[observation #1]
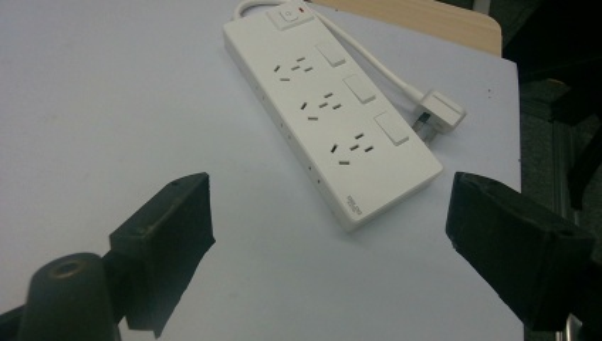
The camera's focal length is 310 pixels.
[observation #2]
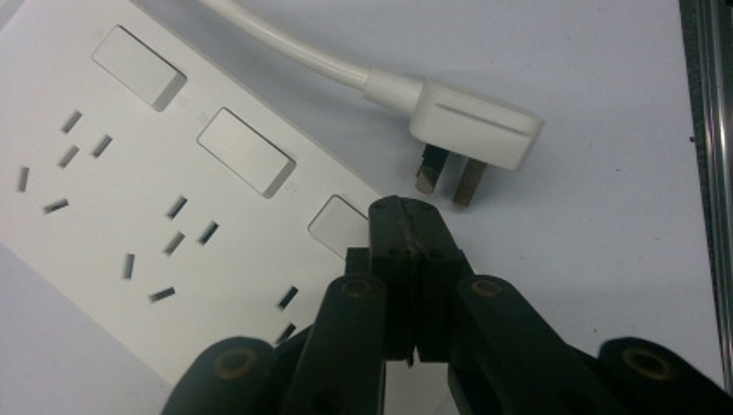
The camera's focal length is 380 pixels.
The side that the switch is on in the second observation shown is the left.
